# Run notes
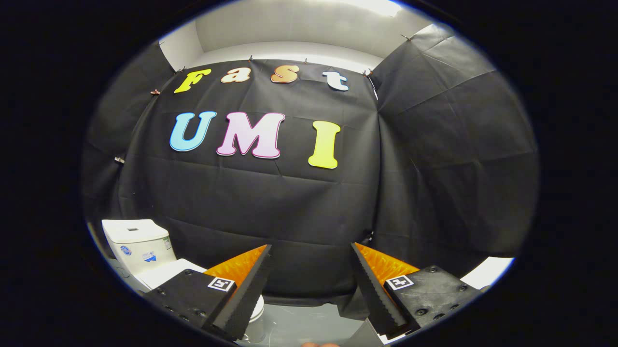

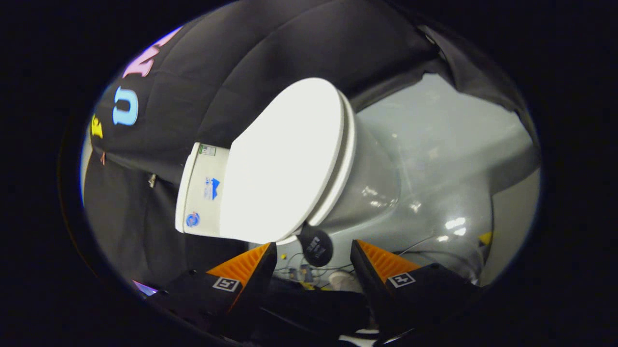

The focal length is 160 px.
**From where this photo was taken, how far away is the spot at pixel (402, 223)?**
approximately 34.6 centimetres

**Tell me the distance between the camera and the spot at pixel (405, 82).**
approximately 40.7 centimetres

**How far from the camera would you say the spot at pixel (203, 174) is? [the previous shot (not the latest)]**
approximately 70.9 centimetres

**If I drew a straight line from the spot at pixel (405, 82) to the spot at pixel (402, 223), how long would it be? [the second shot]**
approximately 56.6 centimetres

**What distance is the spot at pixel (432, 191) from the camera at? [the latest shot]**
approximately 30.2 centimetres

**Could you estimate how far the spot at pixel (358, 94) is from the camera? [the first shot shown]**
approximately 98.3 centimetres

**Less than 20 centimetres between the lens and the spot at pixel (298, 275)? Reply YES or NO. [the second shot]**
NO

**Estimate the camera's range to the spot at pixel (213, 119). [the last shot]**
approximately 58.4 centimetres

